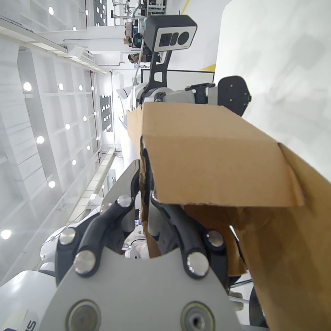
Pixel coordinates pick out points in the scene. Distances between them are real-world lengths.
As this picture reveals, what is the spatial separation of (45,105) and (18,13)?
2416mm

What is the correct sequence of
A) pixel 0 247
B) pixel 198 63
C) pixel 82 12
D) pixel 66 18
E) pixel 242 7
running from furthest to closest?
pixel 82 12, pixel 66 18, pixel 0 247, pixel 198 63, pixel 242 7

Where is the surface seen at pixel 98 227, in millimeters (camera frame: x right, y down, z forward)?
(-32, 29, 68)

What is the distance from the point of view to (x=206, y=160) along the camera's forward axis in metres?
0.08

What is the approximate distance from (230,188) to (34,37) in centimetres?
557.9

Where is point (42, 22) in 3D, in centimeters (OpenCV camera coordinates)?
(-358.2, -422.5, 343.4)

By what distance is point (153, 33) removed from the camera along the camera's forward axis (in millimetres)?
174

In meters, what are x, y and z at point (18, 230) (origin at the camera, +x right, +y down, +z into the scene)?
(-4.039, 1.813, 3.510)

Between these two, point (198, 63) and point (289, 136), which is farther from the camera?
point (198, 63)

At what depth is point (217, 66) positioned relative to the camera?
1.526 ft

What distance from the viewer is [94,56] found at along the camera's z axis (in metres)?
5.99

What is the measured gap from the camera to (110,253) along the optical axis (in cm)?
6.1

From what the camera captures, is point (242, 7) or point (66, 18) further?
point (66, 18)

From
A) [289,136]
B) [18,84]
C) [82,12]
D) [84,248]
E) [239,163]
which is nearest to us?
[84,248]

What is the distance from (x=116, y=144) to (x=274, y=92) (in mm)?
7150

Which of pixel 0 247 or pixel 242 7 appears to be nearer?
pixel 242 7

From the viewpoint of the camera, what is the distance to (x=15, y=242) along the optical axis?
3406mm

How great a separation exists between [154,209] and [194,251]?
0.03 metres

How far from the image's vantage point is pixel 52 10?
367.2 cm

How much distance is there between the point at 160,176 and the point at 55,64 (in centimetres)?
681.4

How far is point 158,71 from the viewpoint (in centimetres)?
25.6

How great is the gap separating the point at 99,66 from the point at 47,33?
246.0cm

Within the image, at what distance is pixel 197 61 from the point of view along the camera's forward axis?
2.26 metres
